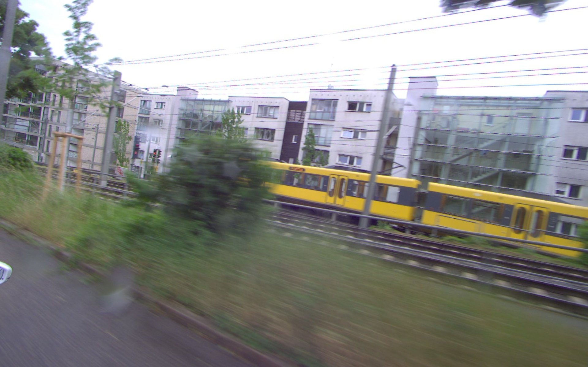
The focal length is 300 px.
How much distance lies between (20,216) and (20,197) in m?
1.60

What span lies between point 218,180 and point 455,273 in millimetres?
6276

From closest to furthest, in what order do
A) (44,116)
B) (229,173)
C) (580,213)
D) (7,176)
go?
(229,173)
(7,176)
(580,213)
(44,116)

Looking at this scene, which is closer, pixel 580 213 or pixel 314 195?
pixel 580 213

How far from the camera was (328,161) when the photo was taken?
31449 mm

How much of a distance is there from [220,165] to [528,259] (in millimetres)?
11195

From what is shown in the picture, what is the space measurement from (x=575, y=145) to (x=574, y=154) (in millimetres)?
647

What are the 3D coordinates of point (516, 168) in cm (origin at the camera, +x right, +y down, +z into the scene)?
(1731, -174, 2364)

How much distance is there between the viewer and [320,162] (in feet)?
102

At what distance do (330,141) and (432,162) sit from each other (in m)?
10.7

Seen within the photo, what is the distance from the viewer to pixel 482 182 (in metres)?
27.7

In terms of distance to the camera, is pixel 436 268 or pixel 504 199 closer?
pixel 436 268

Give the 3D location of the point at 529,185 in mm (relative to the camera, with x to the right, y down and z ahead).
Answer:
(18215, -487, 23548)

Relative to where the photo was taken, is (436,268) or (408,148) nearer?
(436,268)

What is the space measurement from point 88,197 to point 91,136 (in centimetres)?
5959

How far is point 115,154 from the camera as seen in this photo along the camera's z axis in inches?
2253

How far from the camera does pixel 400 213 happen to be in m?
19.5

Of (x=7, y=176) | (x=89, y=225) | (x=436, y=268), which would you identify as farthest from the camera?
(x=7, y=176)

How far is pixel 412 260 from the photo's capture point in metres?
8.19

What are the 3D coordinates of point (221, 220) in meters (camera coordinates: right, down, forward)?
(-0.94, 0.35, 3.83)

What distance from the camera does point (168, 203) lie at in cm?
422

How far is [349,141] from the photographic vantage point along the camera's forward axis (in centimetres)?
3154

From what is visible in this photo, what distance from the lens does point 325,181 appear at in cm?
2238
